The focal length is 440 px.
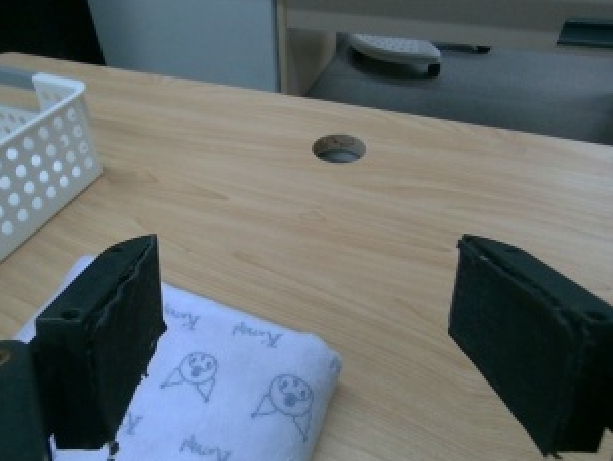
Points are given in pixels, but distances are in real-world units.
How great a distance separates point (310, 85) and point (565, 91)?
940 millimetres

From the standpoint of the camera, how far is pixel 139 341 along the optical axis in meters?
0.08

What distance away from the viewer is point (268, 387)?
0.666 feet

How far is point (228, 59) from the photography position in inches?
58.95

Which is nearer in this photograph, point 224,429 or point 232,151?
point 224,429

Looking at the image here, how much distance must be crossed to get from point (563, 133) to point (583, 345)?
165.6 cm

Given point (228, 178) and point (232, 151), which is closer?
point (228, 178)

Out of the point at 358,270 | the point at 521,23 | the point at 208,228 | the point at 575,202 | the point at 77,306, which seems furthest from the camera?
the point at 521,23

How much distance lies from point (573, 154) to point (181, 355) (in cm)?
37.2

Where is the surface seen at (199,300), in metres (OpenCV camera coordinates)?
(-0.061, 0.040, 0.246)

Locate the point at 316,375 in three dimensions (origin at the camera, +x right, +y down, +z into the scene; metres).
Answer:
(0.004, 0.070, 0.211)

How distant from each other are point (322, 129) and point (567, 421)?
387 millimetres

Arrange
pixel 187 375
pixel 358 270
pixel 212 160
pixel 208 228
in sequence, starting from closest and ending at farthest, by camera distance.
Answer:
pixel 187 375
pixel 358 270
pixel 208 228
pixel 212 160

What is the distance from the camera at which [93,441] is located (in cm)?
6.7

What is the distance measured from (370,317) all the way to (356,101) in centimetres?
149.6

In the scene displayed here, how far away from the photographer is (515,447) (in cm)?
21.9

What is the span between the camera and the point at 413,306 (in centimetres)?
28.0

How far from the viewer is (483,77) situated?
178.0 cm

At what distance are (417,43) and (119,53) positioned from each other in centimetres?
115.5

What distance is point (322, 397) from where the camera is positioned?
21.1 centimetres

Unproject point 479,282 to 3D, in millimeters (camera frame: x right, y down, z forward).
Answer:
(35, 11, 93)

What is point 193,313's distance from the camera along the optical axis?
240 mm
